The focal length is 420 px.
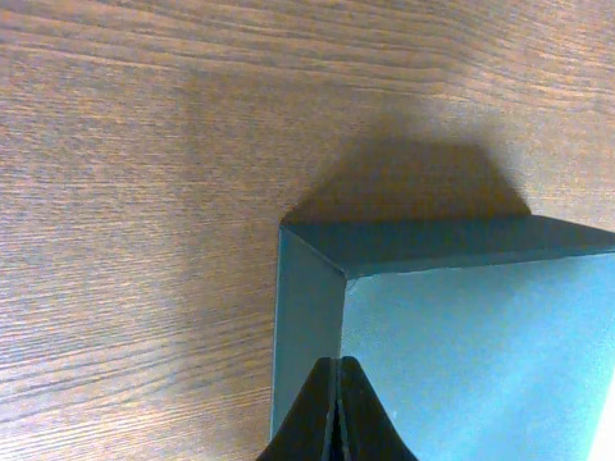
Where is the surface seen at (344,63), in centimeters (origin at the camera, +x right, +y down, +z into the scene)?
(2.0, -9.0, 22.3)

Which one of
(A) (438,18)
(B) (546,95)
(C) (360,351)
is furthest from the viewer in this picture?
(B) (546,95)

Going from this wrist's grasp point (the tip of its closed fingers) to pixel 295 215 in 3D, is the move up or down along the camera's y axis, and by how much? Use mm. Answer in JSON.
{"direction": "up", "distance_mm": 42}

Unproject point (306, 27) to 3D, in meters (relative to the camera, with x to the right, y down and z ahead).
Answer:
(0.000, -0.103, 0.212)

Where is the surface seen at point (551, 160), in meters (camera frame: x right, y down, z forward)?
(0.184, -0.053, 0.298)

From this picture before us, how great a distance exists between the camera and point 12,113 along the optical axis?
18.0 cm

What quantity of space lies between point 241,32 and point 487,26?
0.505 feet

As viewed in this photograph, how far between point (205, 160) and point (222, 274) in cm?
6.2

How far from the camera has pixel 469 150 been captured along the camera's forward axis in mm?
267

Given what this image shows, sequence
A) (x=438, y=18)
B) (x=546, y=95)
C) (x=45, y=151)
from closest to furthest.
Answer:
(x=45, y=151) < (x=438, y=18) < (x=546, y=95)

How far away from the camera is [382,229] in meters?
0.234

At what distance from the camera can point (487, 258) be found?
0.187 m

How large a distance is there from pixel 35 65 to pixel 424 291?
18.6 cm

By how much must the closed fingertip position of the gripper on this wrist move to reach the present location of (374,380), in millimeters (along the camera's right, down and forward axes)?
(22, 29, 78)

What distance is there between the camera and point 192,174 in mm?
211

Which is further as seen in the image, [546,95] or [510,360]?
[546,95]

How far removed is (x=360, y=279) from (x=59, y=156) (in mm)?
141

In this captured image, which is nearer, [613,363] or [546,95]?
[613,363]

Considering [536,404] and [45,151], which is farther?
[536,404]

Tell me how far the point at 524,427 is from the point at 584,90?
0.792 feet

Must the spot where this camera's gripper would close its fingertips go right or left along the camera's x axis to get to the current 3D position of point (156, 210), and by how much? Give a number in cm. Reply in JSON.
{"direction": "left", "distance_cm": 8.0}

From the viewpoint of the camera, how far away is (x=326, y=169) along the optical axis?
235mm

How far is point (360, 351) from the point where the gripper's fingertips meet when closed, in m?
0.075

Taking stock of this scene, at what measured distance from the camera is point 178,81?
198 mm

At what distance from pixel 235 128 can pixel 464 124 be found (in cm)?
14.7

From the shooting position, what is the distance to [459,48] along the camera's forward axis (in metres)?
0.246

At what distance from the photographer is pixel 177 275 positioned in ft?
0.724
